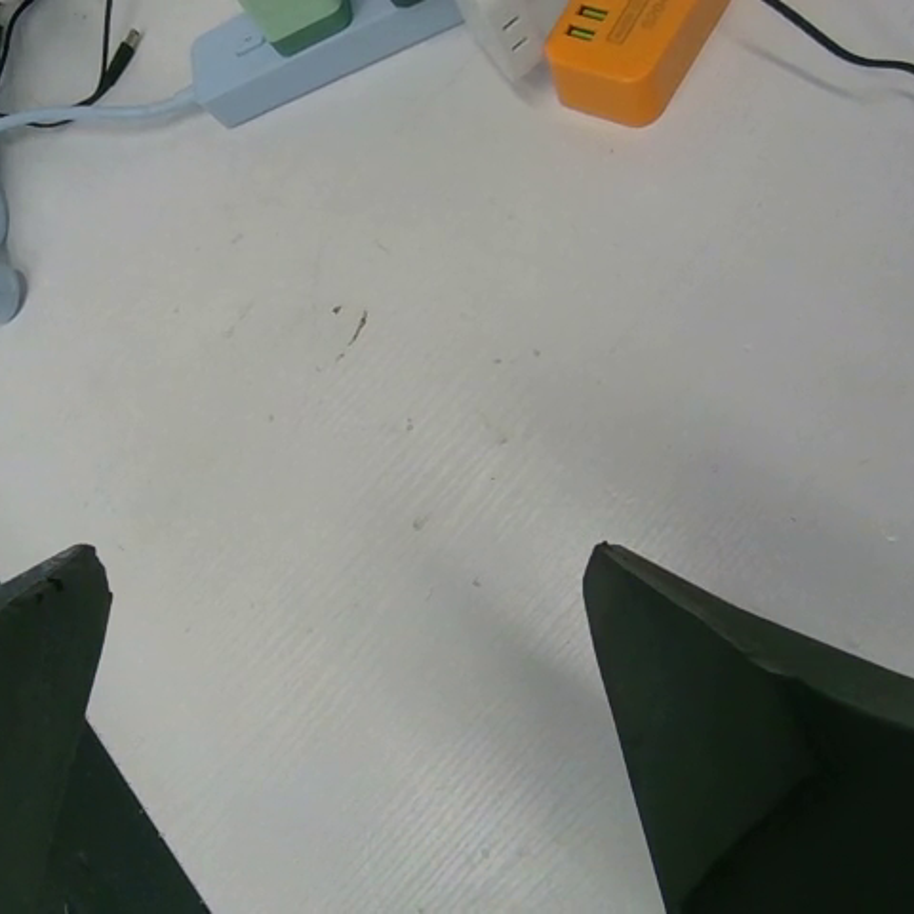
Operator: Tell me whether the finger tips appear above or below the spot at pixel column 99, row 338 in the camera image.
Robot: below
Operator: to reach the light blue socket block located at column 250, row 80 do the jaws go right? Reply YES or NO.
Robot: NO
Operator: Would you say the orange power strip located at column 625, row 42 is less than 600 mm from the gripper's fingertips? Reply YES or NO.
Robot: YES
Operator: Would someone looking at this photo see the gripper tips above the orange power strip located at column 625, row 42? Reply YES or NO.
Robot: NO
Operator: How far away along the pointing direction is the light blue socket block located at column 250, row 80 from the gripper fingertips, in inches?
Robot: 12.8 in
